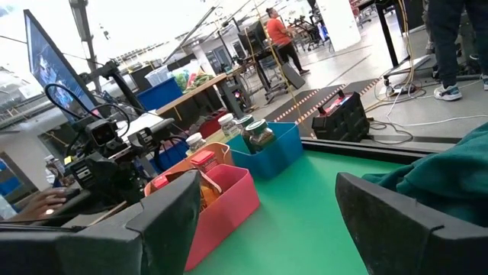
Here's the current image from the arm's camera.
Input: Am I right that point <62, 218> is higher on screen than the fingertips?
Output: no
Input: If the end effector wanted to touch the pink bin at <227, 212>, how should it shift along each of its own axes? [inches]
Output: 2 inches left; 8 inches down; 9 inches forward
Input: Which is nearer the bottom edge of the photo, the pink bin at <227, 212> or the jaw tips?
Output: the pink bin at <227, 212>
